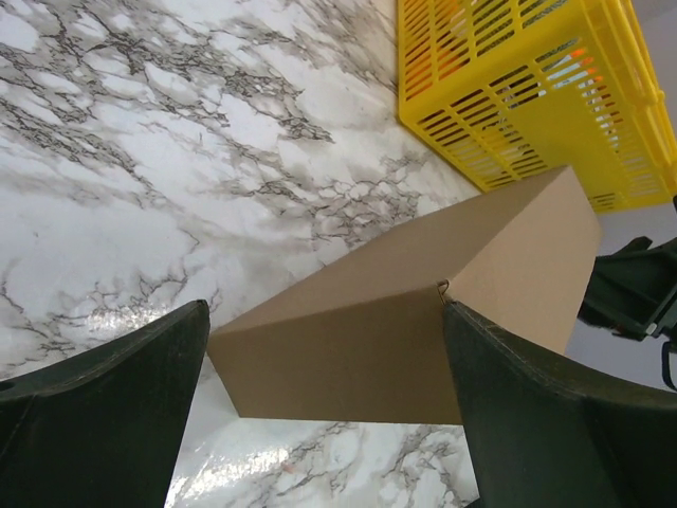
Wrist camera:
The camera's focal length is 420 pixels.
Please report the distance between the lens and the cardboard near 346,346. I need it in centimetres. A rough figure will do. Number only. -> 19
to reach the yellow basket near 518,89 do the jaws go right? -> yes
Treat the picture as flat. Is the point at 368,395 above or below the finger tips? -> below
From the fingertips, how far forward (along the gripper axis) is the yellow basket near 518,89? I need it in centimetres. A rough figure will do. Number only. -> 34
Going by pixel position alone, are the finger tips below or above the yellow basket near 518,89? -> below
